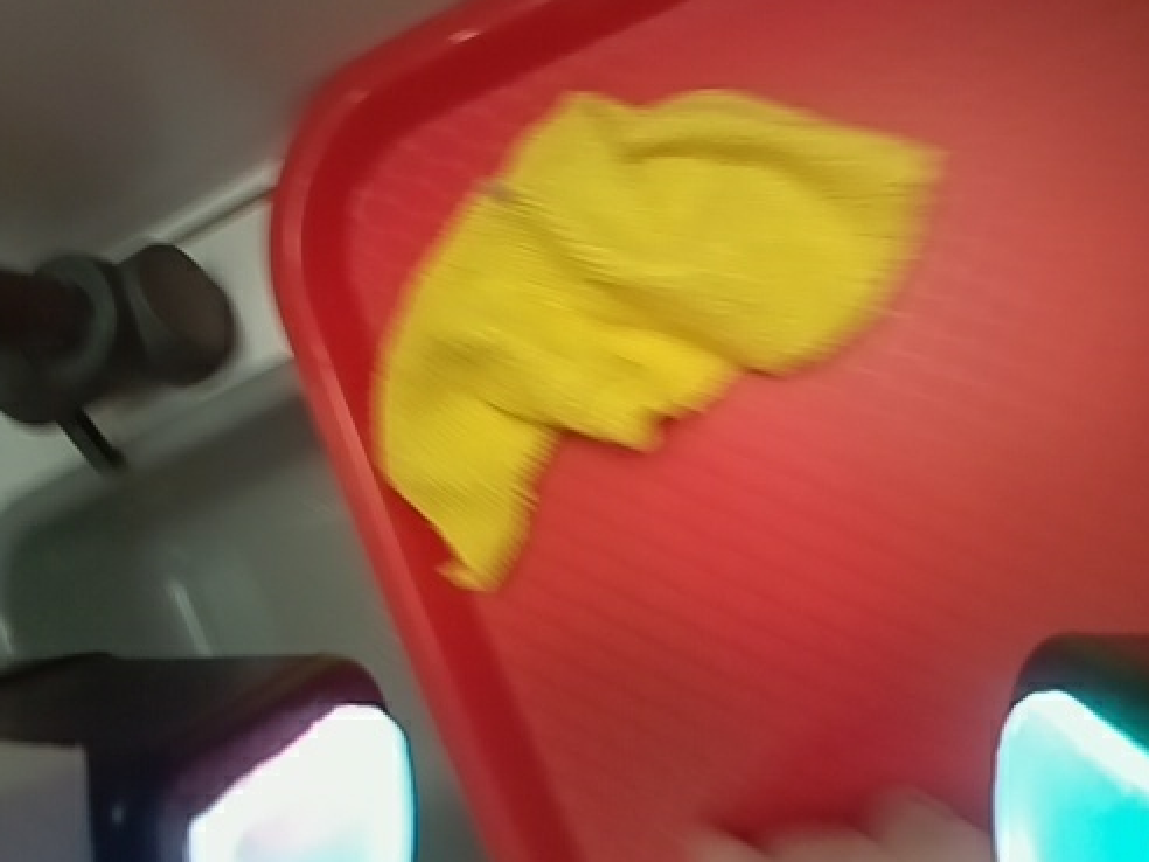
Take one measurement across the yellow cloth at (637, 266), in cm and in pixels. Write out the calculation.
Actual size ~ 14.6 cm
Edge pixels: (377, 449), (838, 126)
Size in the image = sqrt((838 - 377)**2 + (449 - 126)**2) = 563 px
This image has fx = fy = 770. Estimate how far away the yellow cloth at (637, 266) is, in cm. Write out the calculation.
Depth = focal length * actual size / size in the image = 770 * 14.6 / 563 = 20.0 cm
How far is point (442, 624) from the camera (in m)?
0.209
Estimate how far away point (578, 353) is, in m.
0.198
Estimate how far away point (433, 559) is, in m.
0.214
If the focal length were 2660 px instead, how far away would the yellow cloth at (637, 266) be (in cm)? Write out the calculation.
Depth = focal length * actual size / size in the image = 2660 * 14.6 / 563 = 69.0 cm
